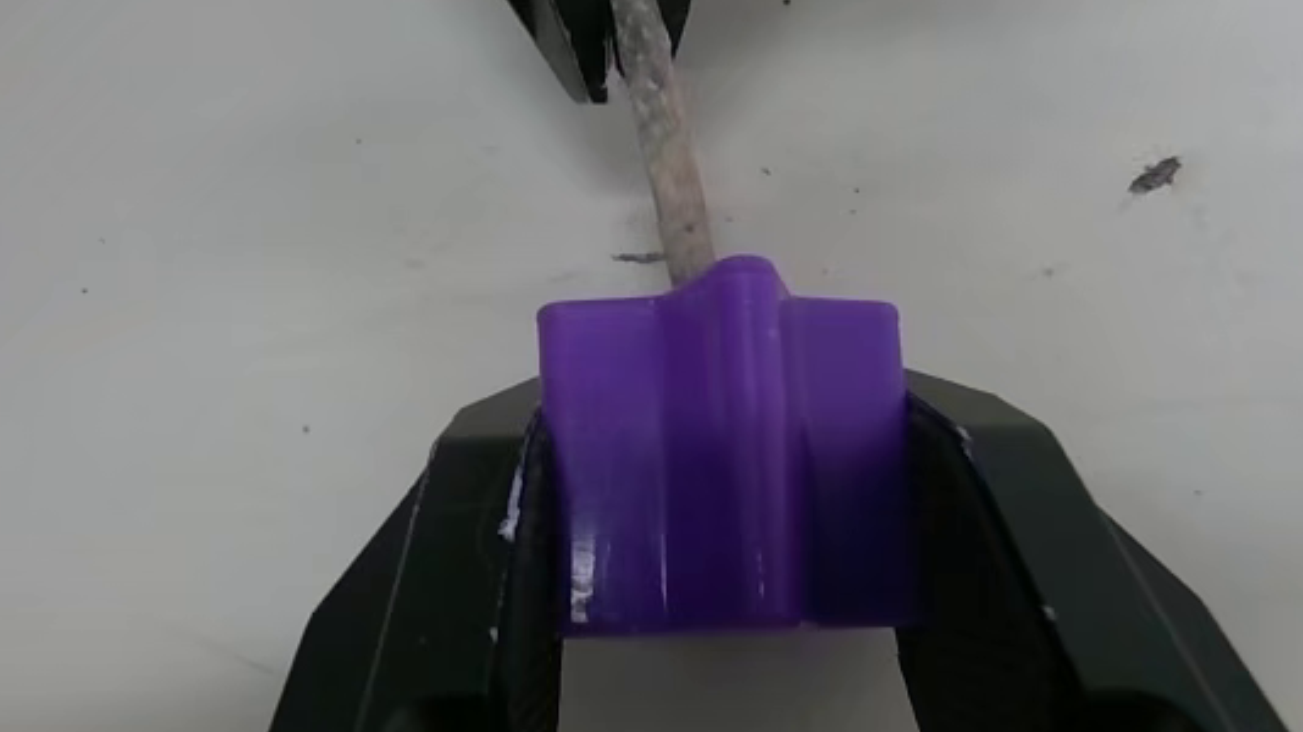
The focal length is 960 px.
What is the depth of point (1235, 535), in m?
0.096
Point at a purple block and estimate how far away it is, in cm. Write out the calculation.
Position in the image: (725, 413)
Endpoints: (718, 265), (734, 629)
Span in the image = √((734 − 718)² + (629 − 265)²) = 364 px
Real span ≈ 2.9 cm
Distance = focal length × real span ÷ span in the image = 960 × 2.9 ÷ 364 = 7.6 cm
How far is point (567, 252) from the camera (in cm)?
10.8
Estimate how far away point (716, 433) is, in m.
0.078
